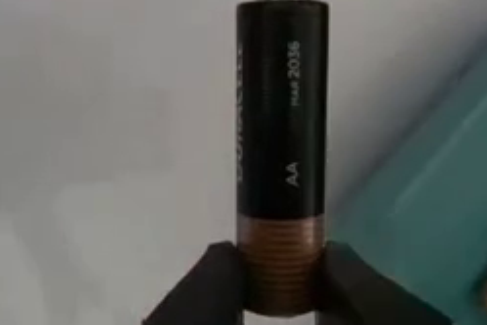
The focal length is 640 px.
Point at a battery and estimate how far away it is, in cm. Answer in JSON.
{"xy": [282, 20], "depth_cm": 9.9}
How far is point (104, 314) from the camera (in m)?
0.227
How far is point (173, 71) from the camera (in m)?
0.221
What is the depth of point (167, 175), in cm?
22.6
